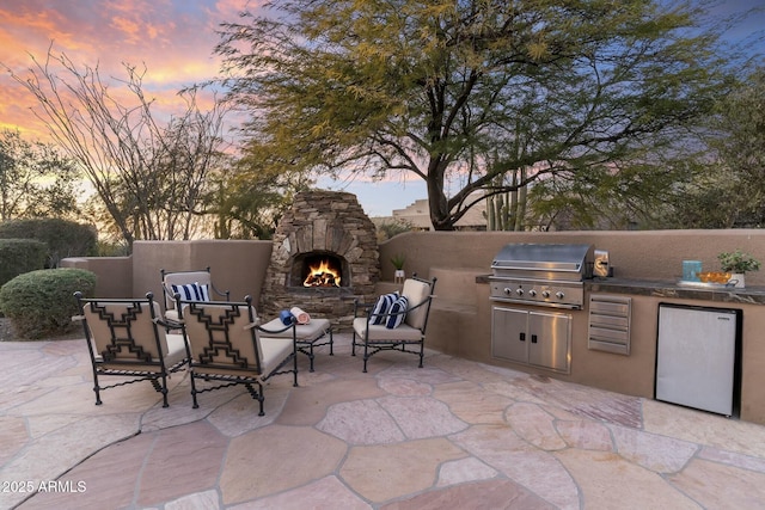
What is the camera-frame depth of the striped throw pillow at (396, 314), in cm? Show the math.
Edge pixels: (403, 296), (391, 329)
True size across the view: about 41.9 cm
Apparent size = sqrt((403 - 391)^2 + (329 - 296)^2) = 35 px
Focal length: about 420 px
Depth = focal length * true size / apparent size = 420 * 41.9 / 35 = 502.8 cm
